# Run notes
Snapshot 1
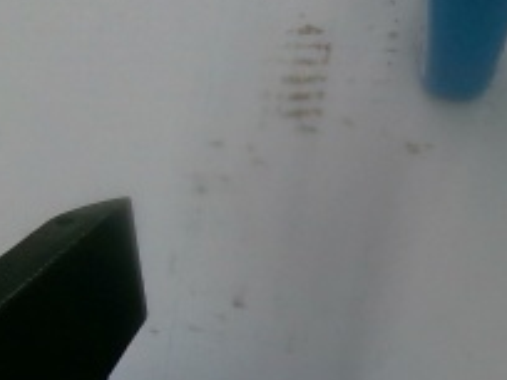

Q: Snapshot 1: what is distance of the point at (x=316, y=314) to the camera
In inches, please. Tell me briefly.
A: Around 12.9 in.
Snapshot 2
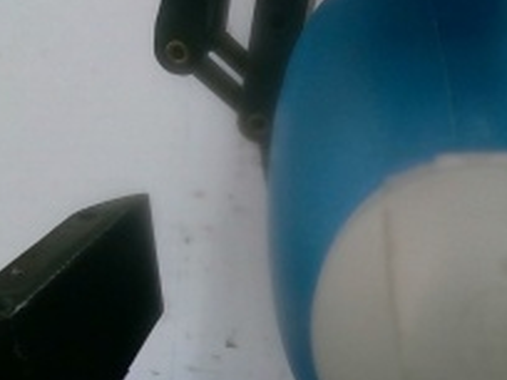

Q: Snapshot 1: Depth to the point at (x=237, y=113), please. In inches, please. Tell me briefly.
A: Depth: 14.2 in.
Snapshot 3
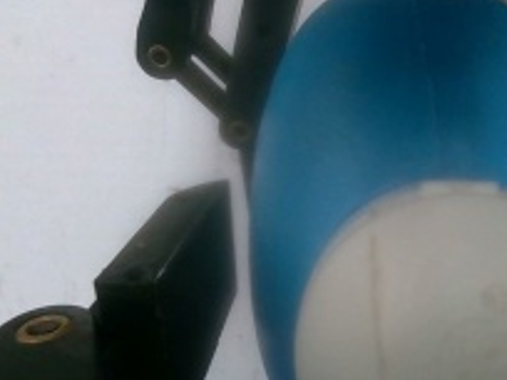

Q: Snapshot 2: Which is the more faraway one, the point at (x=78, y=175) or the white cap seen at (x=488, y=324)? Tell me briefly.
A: The point at (x=78, y=175) is further away.
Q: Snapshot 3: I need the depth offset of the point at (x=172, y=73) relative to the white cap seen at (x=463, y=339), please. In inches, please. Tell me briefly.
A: The gap is 2.8 in.
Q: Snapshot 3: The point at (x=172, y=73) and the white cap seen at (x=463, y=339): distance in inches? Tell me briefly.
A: Looks like 3.4 in.
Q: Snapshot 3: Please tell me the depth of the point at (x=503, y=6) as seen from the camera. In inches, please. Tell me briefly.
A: Looks like 3.5 in.
